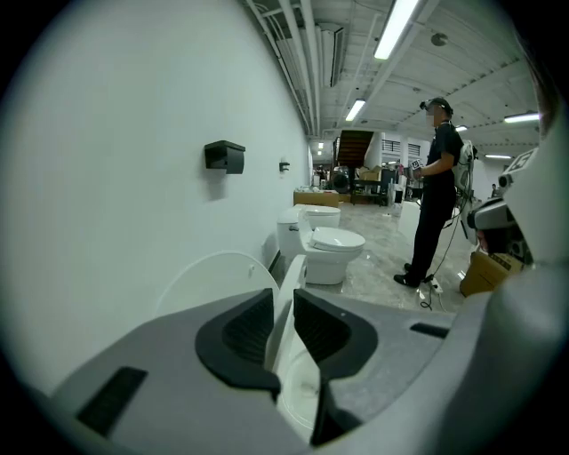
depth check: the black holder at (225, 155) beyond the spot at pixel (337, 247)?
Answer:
no
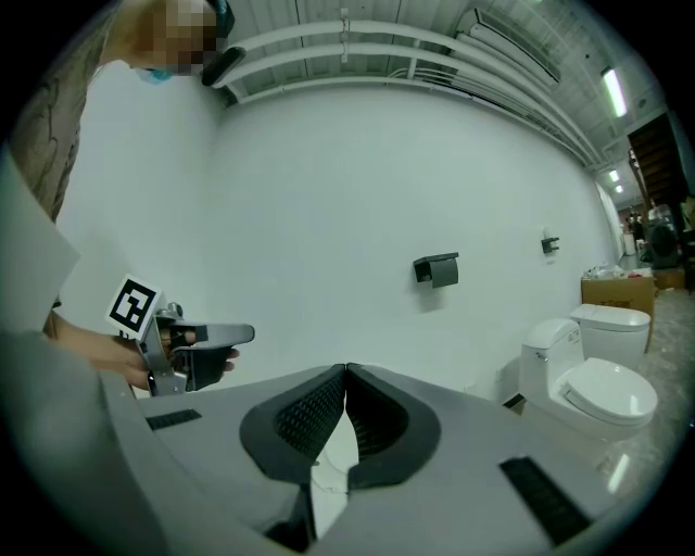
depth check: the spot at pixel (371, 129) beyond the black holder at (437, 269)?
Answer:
yes
